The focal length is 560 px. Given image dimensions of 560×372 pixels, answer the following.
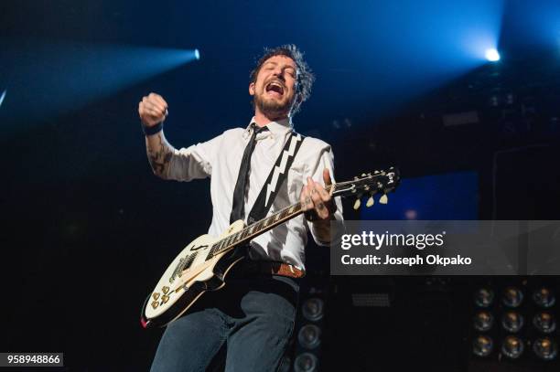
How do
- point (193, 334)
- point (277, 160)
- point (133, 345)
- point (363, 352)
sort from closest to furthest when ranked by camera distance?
point (193, 334), point (277, 160), point (363, 352), point (133, 345)

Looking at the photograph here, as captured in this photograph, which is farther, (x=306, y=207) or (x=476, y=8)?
(x=476, y=8)

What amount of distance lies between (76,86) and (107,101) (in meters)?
0.35

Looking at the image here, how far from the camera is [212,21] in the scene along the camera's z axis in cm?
556

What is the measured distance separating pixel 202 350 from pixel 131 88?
13.9ft

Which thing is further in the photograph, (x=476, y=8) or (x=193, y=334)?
(x=476, y=8)

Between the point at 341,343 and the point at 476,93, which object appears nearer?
the point at 341,343

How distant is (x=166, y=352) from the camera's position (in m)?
2.21

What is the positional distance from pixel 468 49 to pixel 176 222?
3.52 m

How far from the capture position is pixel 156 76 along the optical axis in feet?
19.0

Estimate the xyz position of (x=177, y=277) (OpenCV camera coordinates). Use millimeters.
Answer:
(-453, 402, 2453)

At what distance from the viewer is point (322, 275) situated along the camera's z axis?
5.07 meters

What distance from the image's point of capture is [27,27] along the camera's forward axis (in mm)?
5590

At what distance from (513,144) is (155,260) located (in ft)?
13.2

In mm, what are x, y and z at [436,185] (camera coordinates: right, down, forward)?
(1689, -10, 6039)

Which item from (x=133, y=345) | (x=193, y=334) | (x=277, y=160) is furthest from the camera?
(x=133, y=345)

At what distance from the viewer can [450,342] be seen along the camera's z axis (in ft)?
14.8

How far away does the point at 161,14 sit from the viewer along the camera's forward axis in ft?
18.1

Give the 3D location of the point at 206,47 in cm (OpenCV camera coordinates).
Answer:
(-76, -143, 577)

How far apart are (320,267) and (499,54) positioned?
2.79 meters

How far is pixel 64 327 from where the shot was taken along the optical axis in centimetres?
541

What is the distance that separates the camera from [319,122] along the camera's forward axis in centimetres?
631

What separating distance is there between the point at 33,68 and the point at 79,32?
62 cm
